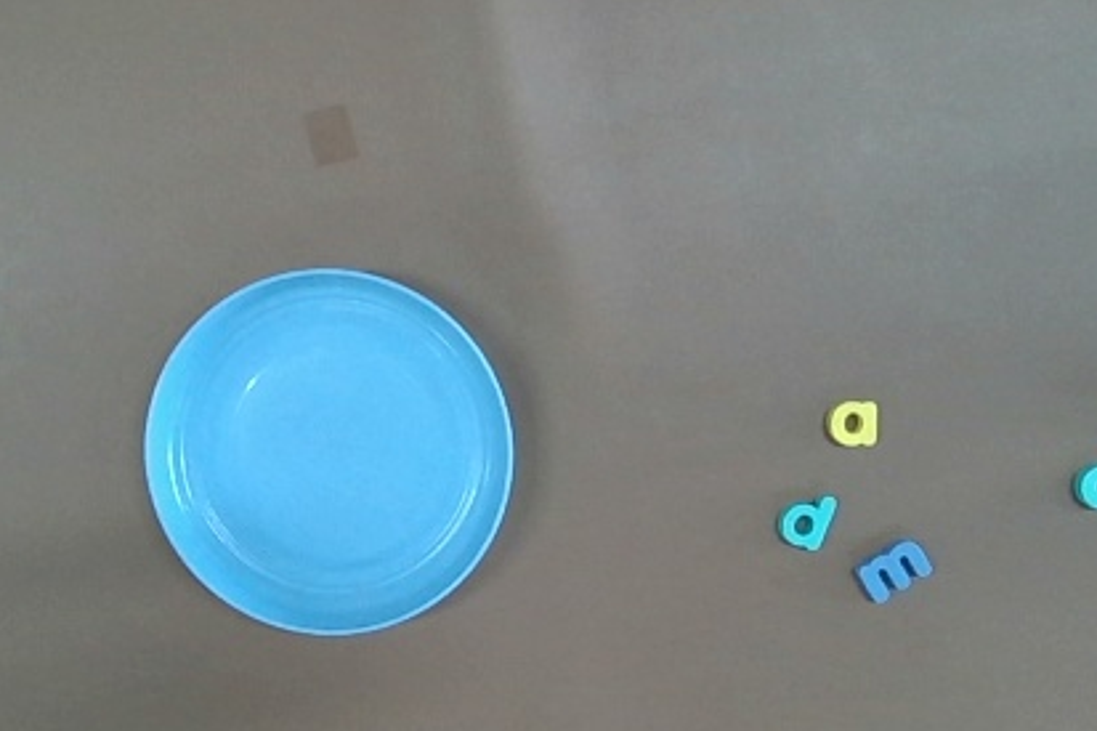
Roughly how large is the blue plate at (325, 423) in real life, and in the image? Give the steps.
Real size: about 19.9 cm
Opposite edges: (329, 269), (329, 633)
Size in pixels = 633 - 269 = 364 px
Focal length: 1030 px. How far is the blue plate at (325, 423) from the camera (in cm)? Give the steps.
Depth = focal length * real size / size in pixels = 1030 * 19.9 / 364 = 56.3 cm
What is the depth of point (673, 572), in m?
0.579
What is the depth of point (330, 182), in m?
0.562
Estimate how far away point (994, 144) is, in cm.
55.1
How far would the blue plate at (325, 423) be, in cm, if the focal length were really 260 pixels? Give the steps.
Depth = focal length * real size / size in pixels = 260 * 19.9 / 364 = 14.2 cm
